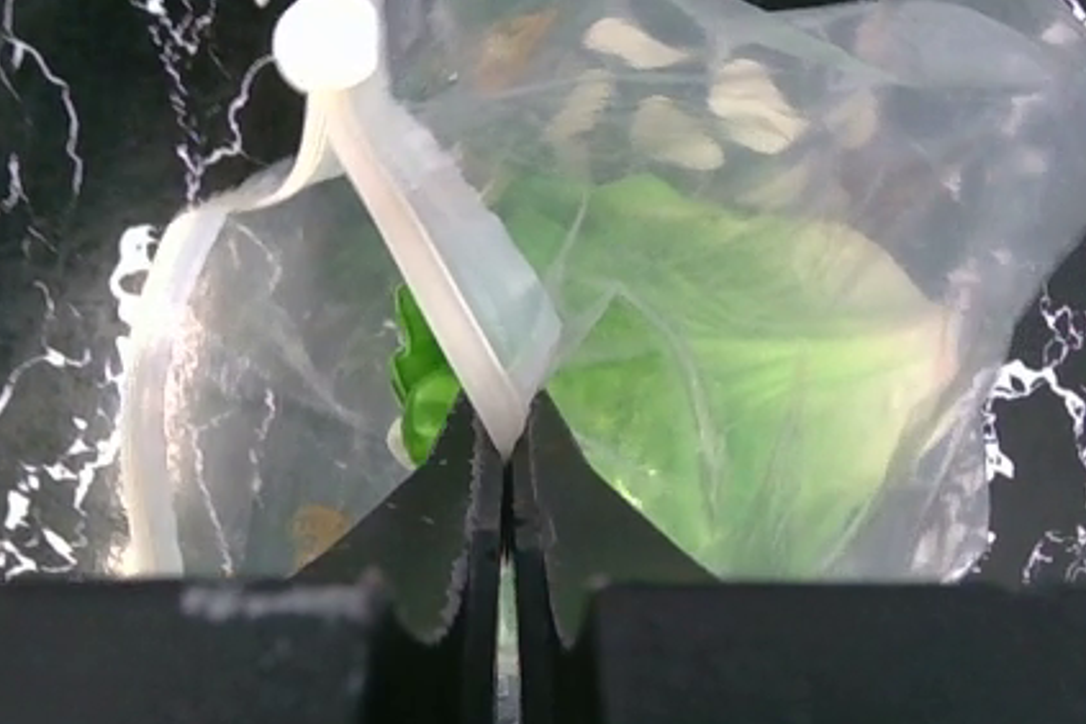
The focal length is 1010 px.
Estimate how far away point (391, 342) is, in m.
0.342
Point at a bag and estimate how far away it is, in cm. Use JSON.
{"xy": [761, 237], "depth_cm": 33.7}
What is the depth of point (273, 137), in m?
0.354
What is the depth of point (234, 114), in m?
0.353
